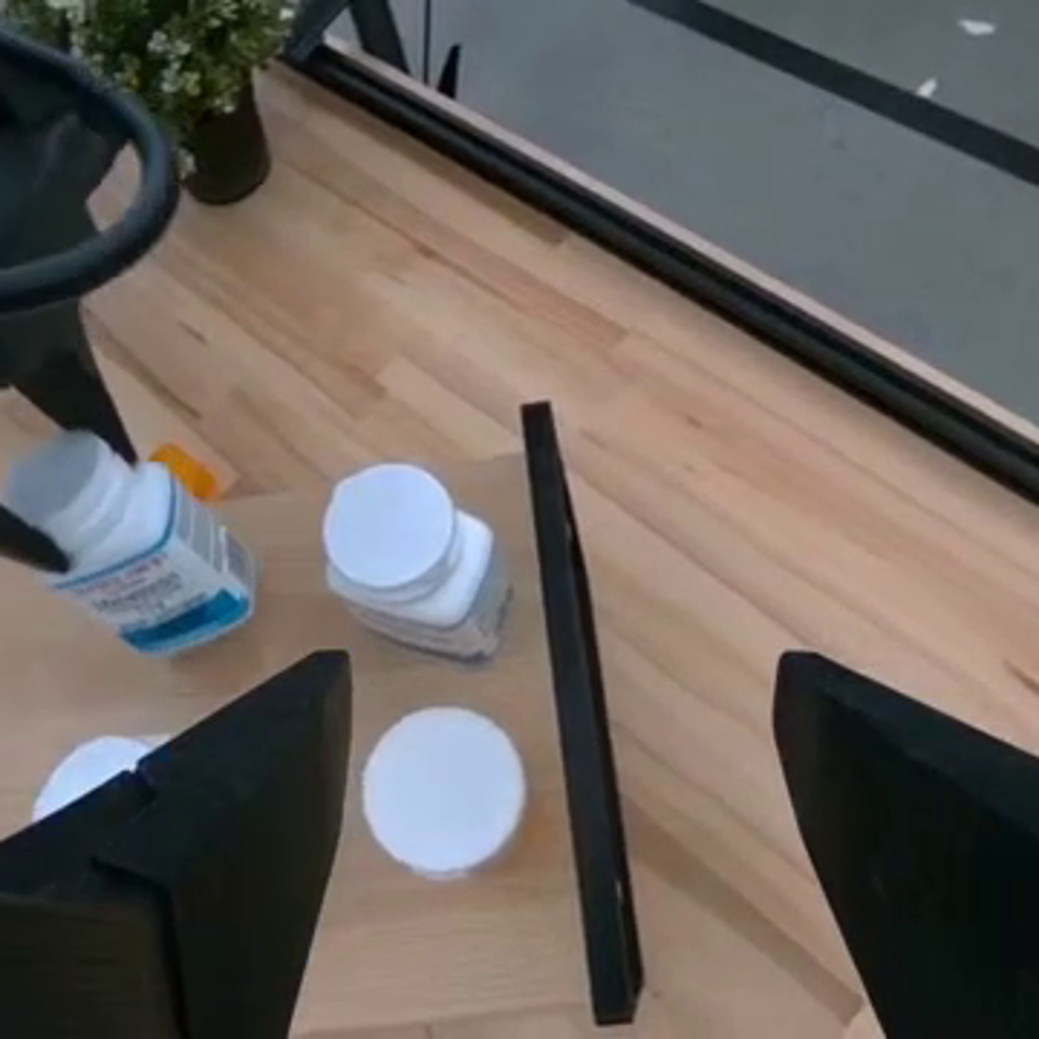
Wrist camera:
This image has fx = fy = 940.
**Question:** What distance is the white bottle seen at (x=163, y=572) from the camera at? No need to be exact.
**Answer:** approximately 307 mm

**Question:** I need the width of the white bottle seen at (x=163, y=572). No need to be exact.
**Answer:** approximately 51 mm

